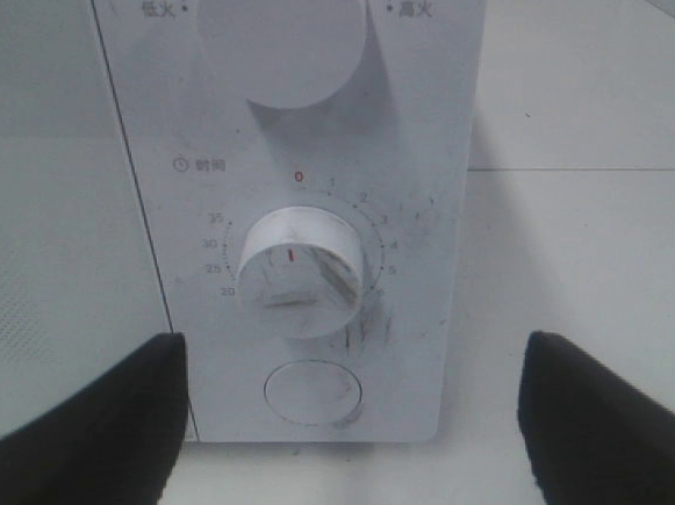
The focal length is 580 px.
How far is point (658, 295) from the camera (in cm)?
33.0
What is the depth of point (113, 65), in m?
0.147
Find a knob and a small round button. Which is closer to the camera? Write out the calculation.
Knob: at (281, 30), depth ≈ 12.5 cm
Small round button: at (307, 391), depth ≈ 21.2 cm
Comparison: 12.5 < 21.2
Answer: knob
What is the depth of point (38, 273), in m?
0.185
